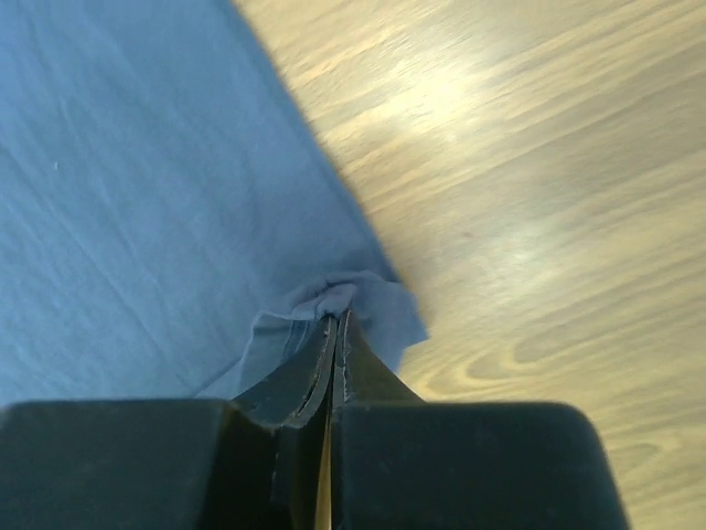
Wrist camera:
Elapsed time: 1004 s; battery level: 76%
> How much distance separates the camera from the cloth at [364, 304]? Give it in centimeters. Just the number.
19.4
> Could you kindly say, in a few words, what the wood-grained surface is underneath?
Under the blue fabric
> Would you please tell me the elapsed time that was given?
The elapsed time is 1004 s.
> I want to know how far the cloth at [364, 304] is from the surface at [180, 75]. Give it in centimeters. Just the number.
12.7
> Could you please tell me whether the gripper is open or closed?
Closed, or nearly so
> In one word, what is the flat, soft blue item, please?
Cloth
